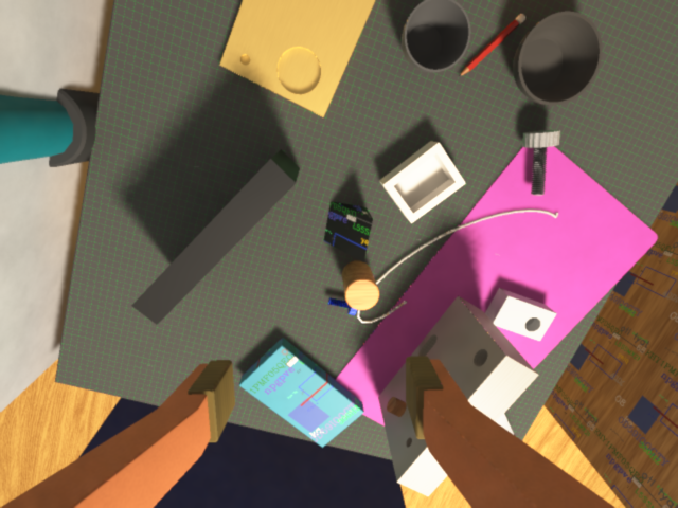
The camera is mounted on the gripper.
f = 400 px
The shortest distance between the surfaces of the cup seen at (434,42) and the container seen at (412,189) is 0.073 metres.
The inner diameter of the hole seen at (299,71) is 0.048 metres.
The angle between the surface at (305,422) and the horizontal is 0°.
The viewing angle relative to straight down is 19°.
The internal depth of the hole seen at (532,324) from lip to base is 0.017 metres.
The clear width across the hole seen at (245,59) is 0.011 metres.
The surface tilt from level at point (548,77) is 1°.
